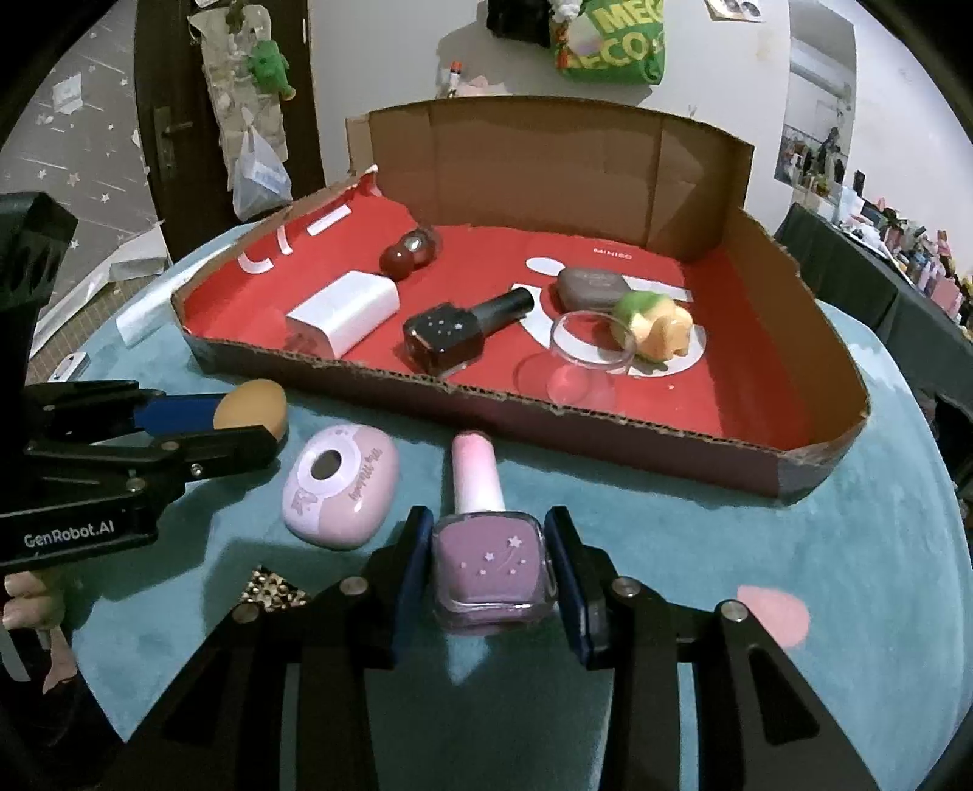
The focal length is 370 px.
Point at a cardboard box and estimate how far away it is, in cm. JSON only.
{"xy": [657, 182], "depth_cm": 25.1}
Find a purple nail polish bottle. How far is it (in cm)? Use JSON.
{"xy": [491, 564], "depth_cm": 10.1}
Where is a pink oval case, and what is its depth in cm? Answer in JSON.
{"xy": [339, 490], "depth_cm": 12.1}
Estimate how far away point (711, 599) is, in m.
0.111
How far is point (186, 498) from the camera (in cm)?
14.1
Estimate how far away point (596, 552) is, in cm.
9.5
